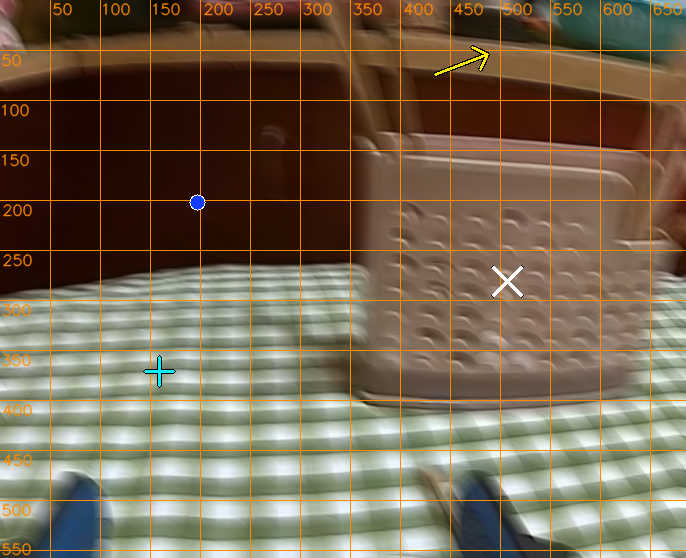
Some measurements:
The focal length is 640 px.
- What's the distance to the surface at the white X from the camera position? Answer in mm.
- 337 mm.
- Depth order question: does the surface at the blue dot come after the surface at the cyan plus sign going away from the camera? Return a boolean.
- True
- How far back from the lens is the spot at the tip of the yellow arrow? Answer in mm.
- 710 mm.
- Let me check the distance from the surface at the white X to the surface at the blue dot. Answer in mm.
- 643 mm.
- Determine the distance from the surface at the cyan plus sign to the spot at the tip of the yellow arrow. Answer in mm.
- 540 mm.
